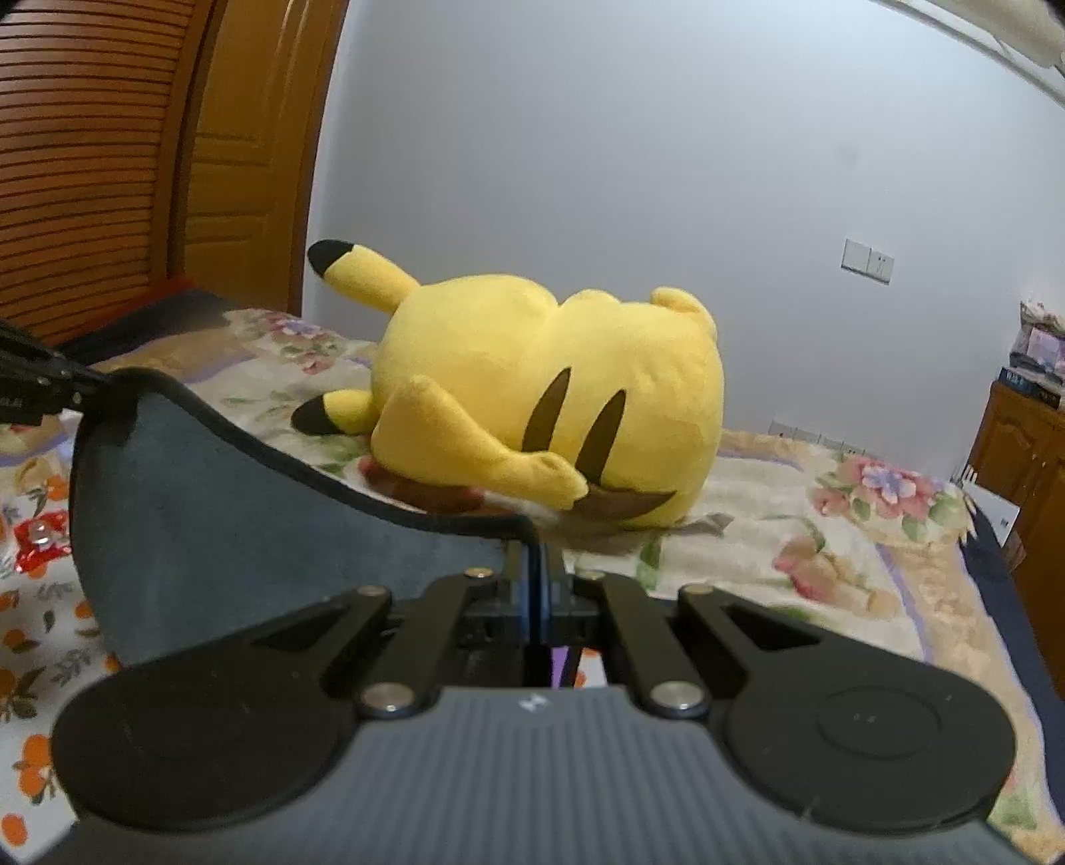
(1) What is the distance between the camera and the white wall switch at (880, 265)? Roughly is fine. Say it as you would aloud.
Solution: One hundred sixteen centimetres.
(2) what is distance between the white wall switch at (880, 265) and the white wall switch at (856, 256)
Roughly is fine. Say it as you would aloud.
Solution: Nine centimetres.
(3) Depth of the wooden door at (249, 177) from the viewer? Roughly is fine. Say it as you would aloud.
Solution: One hundred thirty-four centimetres.
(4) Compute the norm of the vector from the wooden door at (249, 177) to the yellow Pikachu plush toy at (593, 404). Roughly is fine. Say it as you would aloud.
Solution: One hundred sixty-three centimetres.
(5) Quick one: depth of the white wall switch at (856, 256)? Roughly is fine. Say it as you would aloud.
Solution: One hundred nineteen centimetres.
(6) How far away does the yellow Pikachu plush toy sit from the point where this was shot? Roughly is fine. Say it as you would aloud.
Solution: Forty-five centimetres.
